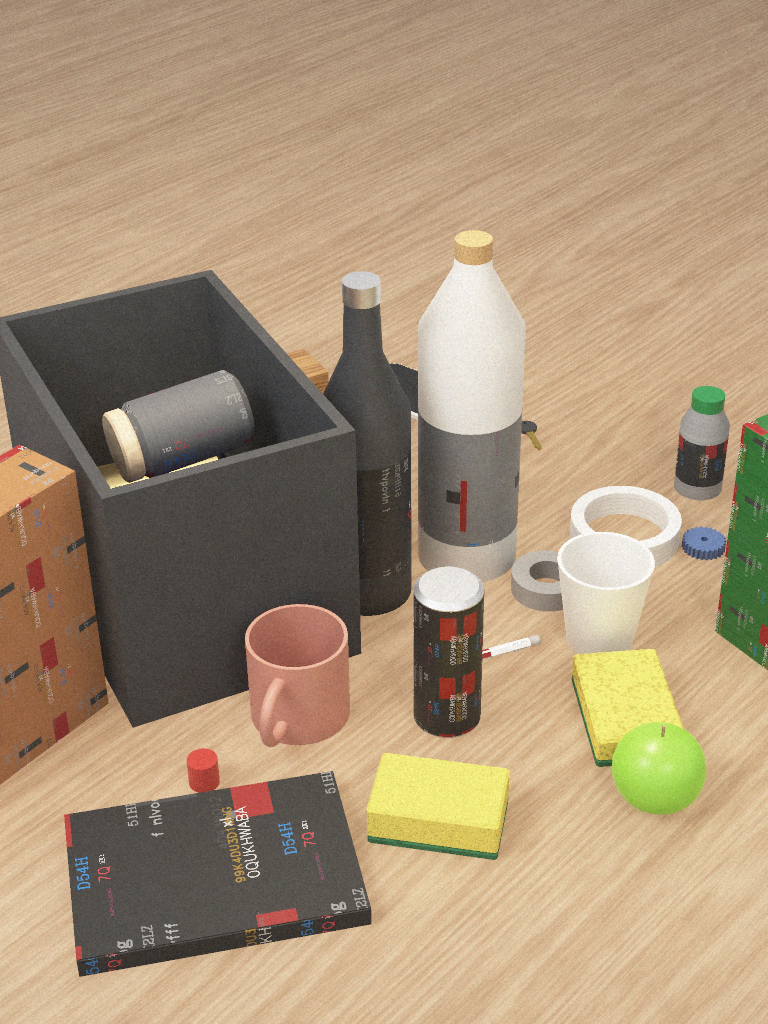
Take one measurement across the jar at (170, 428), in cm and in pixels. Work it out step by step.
Actual size ≈ 11.8 cm
Opposite edges: (110, 449), (248, 403)
Size in the image = sqrt((248 - 110)^2 + (449 - 403)^2) = 145 px
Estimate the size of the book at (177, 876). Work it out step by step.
Actual size ≈ 20.0 cm
Opposite edges: (71, 895), (353, 846)
Size in the image = sqrt((353 - 71)^2 + (895 - 846)^2) = 286 px
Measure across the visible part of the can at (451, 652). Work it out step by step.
Actual size ≈ 5.2 cm
Opposite edges: (413, 652), (482, 652)
Size in the image = 482 - 413 = 69 px
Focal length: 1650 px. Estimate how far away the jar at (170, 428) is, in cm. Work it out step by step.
Distance = focal length * actual size / size in the image = 1650 * 11.8 / 145 = 134.3 cm
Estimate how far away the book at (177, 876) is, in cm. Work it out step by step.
Distance = focal length * actual size / size in the image = 1650 * 20.0 / 286 = 115.4 cm
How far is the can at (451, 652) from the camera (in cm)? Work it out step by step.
Distance = focal length * actual size / size in the image = 1650 * 5.2 / 69 = 124.3 cm
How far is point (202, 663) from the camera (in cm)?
129.7
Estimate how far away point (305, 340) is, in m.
1.806
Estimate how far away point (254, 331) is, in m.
1.371
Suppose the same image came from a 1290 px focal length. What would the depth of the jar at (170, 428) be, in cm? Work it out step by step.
Distance = focal length * actual size / size in the image = 1290 * 11.8 / 145 = 105.0 cm
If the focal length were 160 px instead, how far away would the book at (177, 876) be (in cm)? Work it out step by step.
Distance = focal length * actual size / size in the image = 160 * 20.0 / 286 = 11.2 cm
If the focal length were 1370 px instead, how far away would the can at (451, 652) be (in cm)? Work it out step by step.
Distance = focal length * actual size / size in the image = 1370 * 5.2 / 69 = 103.2 cm
